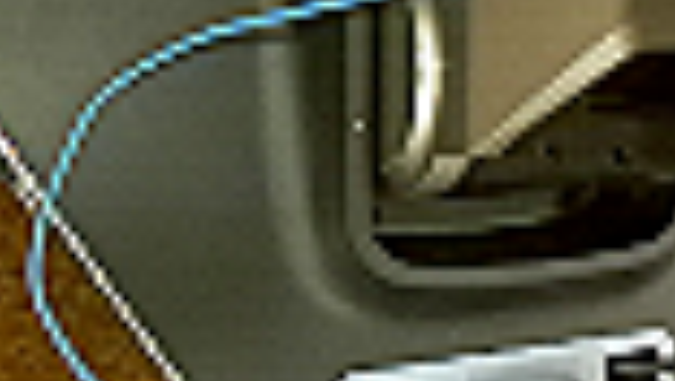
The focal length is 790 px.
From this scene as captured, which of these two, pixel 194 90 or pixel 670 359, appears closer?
pixel 194 90

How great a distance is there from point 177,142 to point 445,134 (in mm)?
128

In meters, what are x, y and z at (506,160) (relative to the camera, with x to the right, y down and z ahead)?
(0.077, -0.014, 0.361)

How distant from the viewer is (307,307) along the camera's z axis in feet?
1.292

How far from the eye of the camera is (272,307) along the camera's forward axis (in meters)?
0.389

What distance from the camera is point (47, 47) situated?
0.355m

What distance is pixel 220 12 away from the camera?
374 millimetres

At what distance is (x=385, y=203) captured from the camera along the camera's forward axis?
17.39 inches

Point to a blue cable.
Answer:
(237, 21)

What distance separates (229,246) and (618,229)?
8.96 inches

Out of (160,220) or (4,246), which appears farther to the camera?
(4,246)

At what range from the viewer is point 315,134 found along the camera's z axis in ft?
1.228

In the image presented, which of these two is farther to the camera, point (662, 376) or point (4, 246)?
point (4, 246)

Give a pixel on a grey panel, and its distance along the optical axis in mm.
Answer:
[186,186], 371 mm

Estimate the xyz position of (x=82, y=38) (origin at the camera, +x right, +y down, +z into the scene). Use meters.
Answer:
(-0.119, -0.070, 0.359)

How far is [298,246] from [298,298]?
2.7 cm

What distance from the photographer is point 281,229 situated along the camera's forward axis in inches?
15.10

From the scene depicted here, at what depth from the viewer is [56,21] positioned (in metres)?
0.356

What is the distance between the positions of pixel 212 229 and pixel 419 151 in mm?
108
